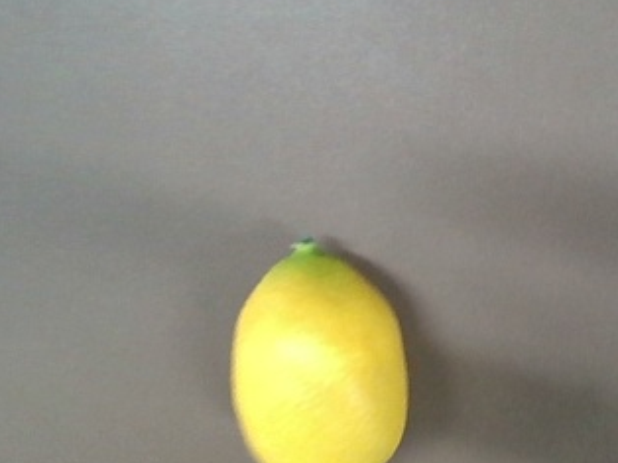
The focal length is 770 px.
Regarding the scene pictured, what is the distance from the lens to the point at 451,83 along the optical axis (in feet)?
0.946

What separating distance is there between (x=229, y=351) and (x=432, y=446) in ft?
0.305

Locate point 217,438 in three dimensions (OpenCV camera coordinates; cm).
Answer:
(-3.8, 8.8, 33.4)

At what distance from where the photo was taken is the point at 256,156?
0.309 metres

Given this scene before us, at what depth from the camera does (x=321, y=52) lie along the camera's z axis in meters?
0.297

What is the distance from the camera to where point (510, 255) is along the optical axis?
0.295 meters

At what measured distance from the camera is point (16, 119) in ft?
1.073

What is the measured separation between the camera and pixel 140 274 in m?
0.328

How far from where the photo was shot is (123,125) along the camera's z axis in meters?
0.318

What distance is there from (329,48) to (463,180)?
0.072 metres

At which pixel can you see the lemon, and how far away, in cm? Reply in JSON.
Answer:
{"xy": [317, 367], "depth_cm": 24.6}

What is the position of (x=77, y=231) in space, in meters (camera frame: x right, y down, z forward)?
(-0.092, 0.000, 0.330)

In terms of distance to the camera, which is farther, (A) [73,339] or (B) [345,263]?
(A) [73,339]

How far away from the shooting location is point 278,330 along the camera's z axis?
25.4cm

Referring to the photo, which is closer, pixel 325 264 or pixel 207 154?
pixel 325 264

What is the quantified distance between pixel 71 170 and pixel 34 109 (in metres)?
0.028

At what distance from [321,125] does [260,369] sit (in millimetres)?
100
